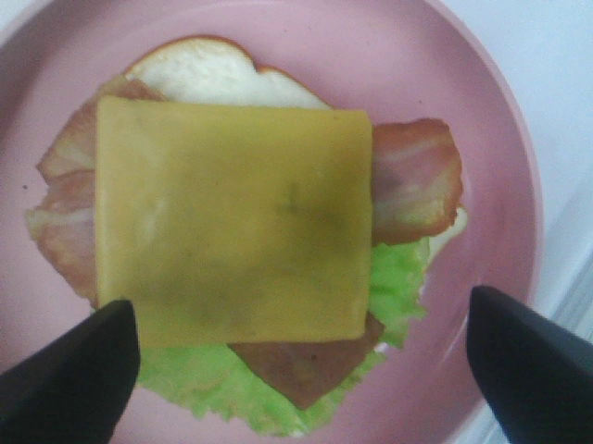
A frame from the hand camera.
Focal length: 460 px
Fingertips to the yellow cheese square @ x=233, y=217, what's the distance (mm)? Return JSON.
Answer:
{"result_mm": 40}
